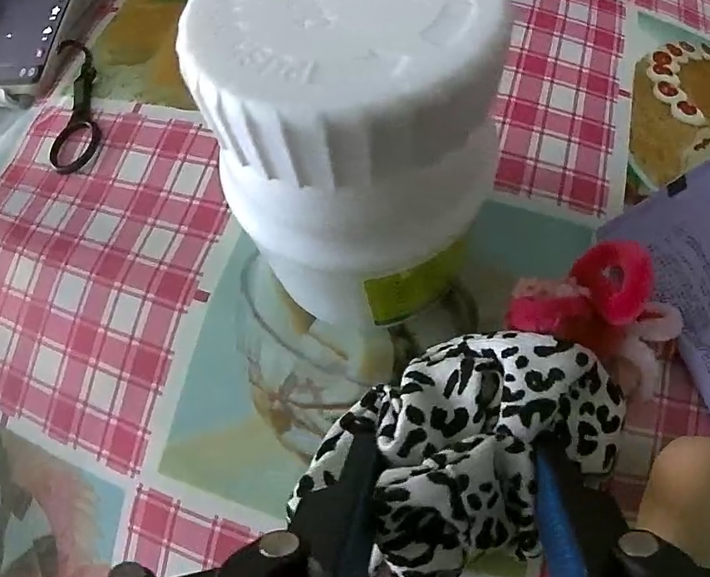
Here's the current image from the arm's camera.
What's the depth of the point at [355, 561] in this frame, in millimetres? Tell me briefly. Maybe 84 mm.
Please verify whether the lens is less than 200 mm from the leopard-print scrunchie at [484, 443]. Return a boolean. True
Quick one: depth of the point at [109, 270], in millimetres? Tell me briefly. 165 mm.
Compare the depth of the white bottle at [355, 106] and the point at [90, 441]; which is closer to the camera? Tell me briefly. The white bottle at [355, 106] is closer to the camera.
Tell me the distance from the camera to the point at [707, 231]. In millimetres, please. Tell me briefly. Maybe 134 mm.
